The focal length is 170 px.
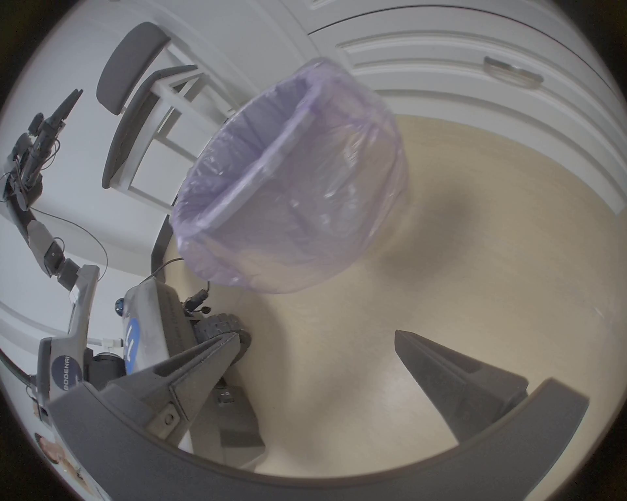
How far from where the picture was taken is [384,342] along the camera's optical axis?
229 mm

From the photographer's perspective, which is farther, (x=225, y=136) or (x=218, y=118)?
(x=218, y=118)

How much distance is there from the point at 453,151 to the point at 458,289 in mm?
271

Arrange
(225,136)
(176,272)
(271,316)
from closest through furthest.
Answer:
(225,136), (271,316), (176,272)

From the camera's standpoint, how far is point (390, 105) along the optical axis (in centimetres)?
32.3

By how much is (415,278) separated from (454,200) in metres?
0.153

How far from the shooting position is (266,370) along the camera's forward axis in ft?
1.019

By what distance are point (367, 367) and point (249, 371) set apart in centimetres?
27.3

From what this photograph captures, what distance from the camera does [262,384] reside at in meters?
0.304

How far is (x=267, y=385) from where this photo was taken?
0.297m

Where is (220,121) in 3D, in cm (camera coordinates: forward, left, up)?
(89.4, 64.2, 89.0)

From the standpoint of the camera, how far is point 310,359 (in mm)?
275

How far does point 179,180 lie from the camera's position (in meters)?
0.899

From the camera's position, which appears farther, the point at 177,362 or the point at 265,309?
the point at 265,309

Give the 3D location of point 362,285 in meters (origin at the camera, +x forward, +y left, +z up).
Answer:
(0.274, -0.082, -0.058)

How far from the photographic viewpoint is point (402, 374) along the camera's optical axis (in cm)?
19.9

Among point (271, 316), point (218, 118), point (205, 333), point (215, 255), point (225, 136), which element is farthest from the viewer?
point (218, 118)

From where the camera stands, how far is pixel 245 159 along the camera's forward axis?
10.24 inches

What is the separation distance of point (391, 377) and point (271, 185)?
0.962ft

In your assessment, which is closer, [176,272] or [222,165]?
[222,165]

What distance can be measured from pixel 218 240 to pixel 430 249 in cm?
28.4

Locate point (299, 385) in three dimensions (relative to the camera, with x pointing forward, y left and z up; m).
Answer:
(0.267, 0.027, -0.253)

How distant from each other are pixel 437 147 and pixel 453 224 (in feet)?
0.589
